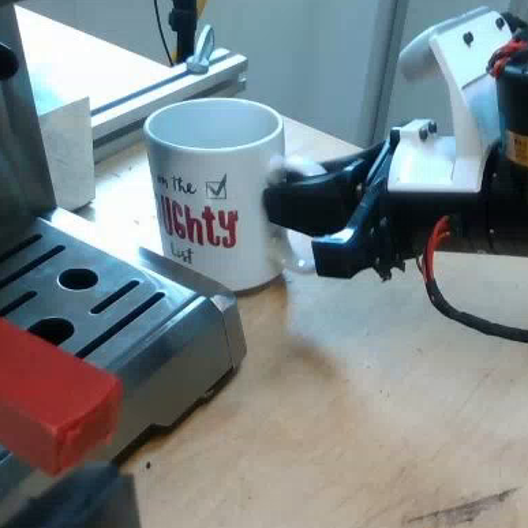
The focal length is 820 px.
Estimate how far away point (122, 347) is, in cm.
38.9
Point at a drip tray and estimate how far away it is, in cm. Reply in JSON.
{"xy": [118, 313], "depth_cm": 40.9}
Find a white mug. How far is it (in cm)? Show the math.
Location: (214, 210)
Opposite edges: (225, 99), (255, 286)
Apparent size = √((255 - 225)² + (286 - 99)²) = 189 px
True size ≈ 11.9 cm
Distance from the camera = focal length · true size / apparent size = 820 · 11.9 / 189 = 51.6 cm
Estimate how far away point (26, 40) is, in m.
0.761
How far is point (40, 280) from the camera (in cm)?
41.7
